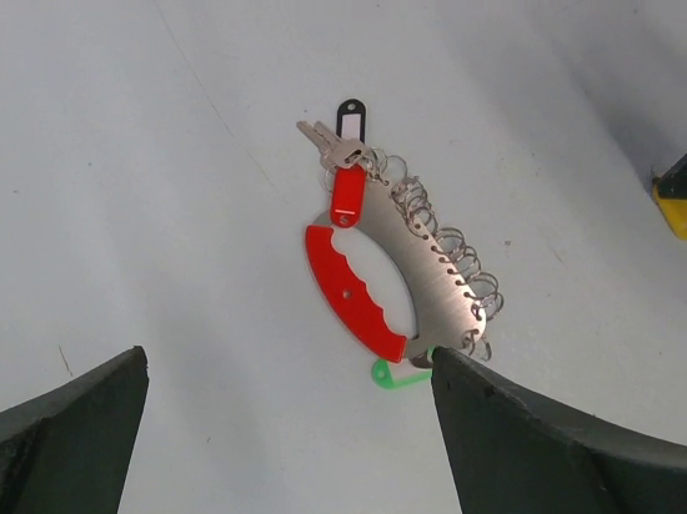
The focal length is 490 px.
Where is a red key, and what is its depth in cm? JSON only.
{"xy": [347, 196], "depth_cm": 35.9}
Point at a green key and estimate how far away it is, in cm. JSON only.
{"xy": [395, 374], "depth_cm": 34.4}
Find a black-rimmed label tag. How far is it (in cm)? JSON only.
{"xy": [351, 121], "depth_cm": 37.7}
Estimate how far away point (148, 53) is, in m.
0.405
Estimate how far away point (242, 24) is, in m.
0.402
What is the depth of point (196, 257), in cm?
37.2
